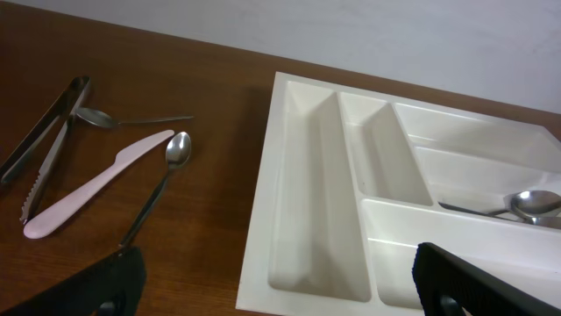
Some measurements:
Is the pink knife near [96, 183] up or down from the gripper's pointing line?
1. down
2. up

1

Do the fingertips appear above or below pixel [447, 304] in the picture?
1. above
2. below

1

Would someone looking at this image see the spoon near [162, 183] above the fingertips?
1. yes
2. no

1

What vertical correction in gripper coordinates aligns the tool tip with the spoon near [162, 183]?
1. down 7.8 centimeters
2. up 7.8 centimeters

1

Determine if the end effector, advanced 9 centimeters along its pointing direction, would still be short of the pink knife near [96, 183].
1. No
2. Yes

2

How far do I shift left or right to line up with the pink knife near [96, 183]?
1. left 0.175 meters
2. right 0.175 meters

1

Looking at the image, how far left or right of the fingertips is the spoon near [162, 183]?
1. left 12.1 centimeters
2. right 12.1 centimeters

1

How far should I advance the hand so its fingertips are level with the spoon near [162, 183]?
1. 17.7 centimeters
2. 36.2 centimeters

1

